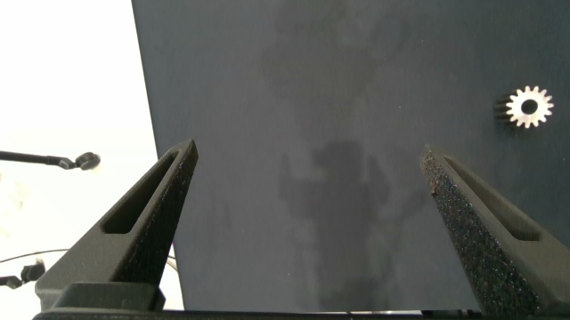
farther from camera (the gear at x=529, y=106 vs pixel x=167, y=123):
Pixel x=167, y=123.
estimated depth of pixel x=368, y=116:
13.5 inches.
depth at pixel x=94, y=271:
2.7 inches.
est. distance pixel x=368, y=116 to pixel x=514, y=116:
5.7 inches.
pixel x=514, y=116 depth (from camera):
11.6 inches.
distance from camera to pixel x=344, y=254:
14.4 inches.
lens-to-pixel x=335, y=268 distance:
14.5 inches.
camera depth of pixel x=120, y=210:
3.3 inches.
